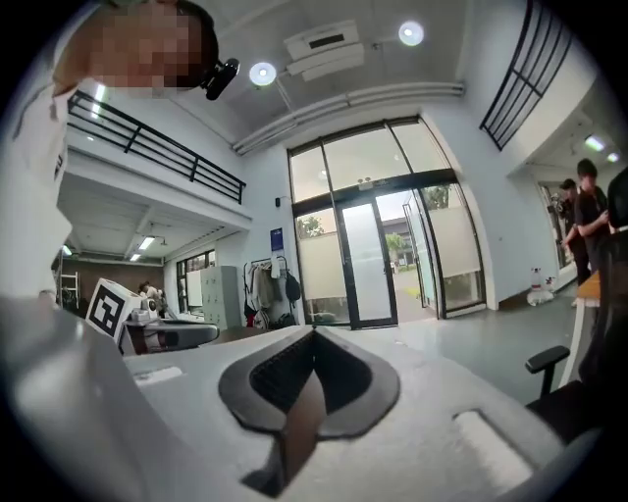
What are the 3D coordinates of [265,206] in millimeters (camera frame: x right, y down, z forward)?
(-1087, -1015, 3088)

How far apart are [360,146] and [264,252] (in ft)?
10.245

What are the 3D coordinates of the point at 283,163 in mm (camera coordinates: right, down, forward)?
(-743, -2087, 3117)

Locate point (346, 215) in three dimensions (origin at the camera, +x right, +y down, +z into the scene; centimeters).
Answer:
(61.2, -71.9, 276.8)

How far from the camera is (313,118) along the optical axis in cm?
272.7

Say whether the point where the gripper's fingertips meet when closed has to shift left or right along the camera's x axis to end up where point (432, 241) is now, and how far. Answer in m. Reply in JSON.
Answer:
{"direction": "right", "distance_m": 2.004}

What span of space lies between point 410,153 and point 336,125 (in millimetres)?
1792

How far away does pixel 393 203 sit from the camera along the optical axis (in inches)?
106.04

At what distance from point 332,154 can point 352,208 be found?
1.448 metres

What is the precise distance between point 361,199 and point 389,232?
33.42 inches

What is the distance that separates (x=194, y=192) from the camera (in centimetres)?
190.4

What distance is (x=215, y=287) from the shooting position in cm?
282.8

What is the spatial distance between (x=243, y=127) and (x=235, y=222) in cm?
294.7

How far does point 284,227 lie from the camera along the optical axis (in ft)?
9.405

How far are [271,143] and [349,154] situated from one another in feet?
6.731

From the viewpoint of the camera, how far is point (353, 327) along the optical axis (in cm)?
249.6

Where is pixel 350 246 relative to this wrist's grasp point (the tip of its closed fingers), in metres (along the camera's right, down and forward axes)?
(0.668, -0.163, 2.585)

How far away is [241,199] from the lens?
3366 millimetres

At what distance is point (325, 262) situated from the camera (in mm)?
2850

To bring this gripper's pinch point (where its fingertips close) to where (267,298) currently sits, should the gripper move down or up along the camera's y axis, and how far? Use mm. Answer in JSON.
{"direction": "down", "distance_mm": 711}

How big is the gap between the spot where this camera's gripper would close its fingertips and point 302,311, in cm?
287.0

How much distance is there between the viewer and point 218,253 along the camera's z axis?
350.0cm
